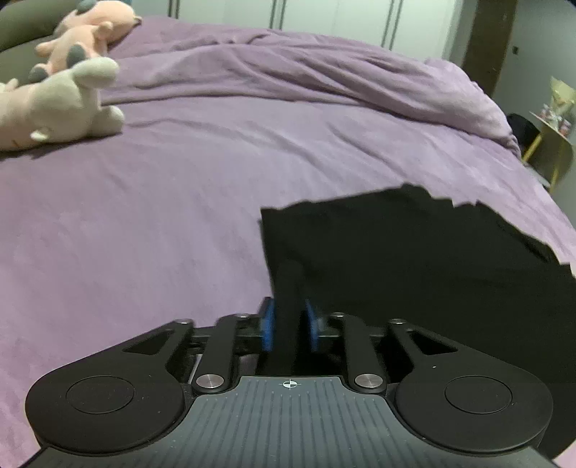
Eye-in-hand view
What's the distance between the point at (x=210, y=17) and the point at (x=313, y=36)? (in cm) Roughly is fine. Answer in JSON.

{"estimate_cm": 116}

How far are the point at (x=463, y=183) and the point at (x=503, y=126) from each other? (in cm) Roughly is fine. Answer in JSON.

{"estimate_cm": 61}

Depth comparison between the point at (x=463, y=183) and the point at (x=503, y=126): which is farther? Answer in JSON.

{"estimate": "point at (x=503, y=126)"}

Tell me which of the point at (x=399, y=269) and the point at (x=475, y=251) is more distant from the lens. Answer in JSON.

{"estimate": "point at (x=475, y=251)"}

